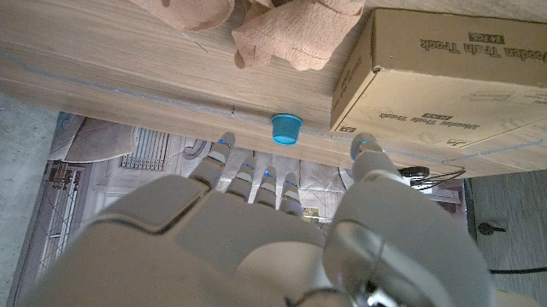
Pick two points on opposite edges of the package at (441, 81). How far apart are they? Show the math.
Real span: about 16.9 cm
Edge pixels: (436, 145), (448, 15)
Apparent span = sqrt((448 - 436)^2 + (145 - 15)^2) = 131 px
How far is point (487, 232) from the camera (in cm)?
160.8
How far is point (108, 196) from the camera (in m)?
0.63
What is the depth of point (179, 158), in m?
0.68
